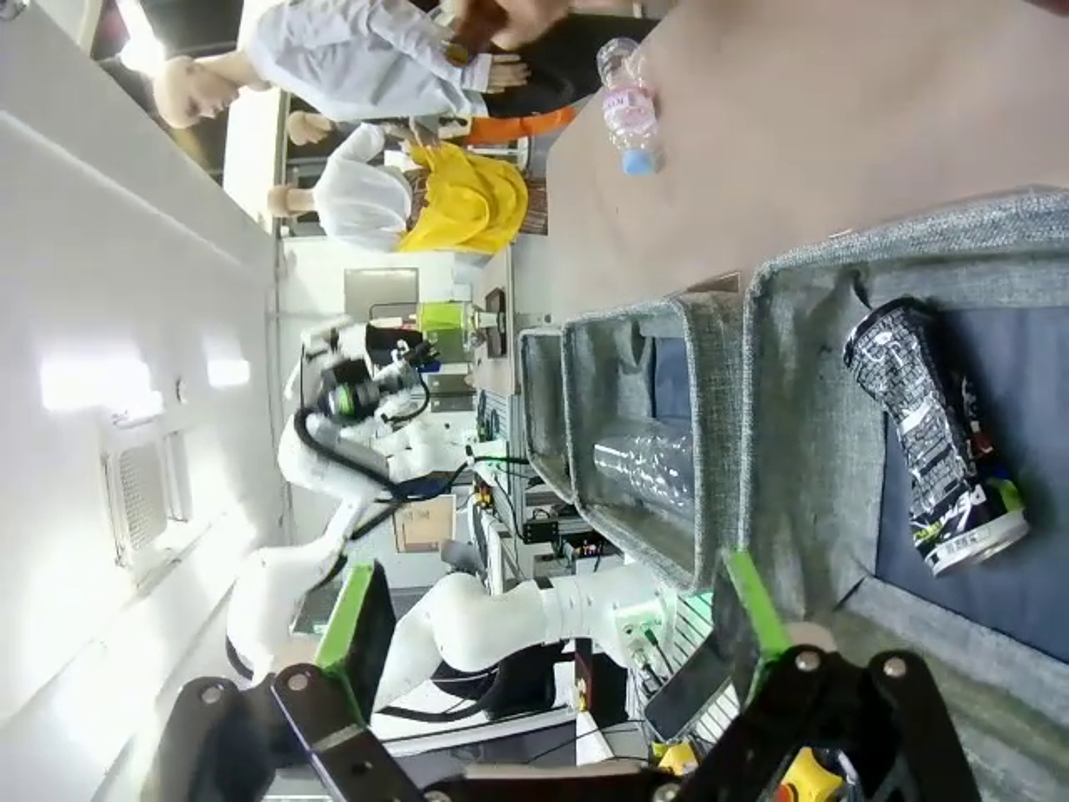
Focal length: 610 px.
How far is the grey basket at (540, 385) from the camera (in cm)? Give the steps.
Actual size ~ 24.0 cm
Edges: (538, 330), (549, 485)
Size in pixels = sqrt((549 - 538)**2 + (485 - 330)**2) = 155 px
Distance from the camera = focal length * actual size / size in pixels = 610 * 24.0 / 155 = 94.5 cm
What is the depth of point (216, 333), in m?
3.726
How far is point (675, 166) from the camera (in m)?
0.574
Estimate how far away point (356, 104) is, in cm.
114.6
